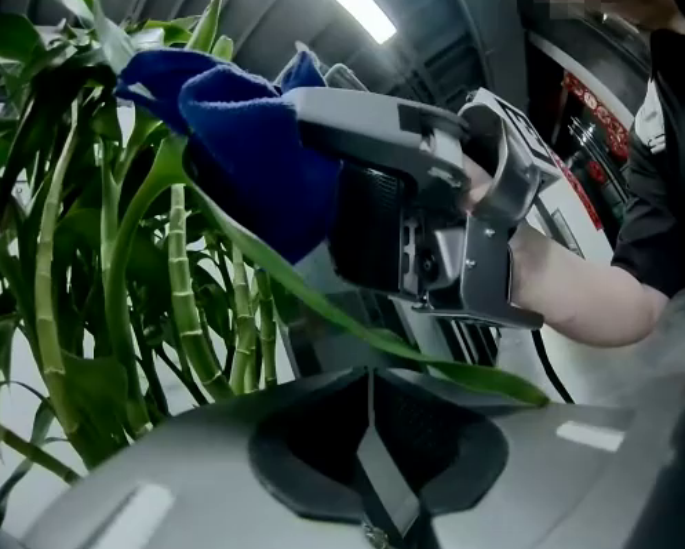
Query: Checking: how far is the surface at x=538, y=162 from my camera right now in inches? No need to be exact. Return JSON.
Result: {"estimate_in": 3}
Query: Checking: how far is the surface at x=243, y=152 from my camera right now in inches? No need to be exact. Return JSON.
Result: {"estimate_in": 3}
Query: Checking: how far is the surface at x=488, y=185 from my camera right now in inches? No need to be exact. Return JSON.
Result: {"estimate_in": 4}
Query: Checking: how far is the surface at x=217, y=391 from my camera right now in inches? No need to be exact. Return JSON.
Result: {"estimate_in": 5}
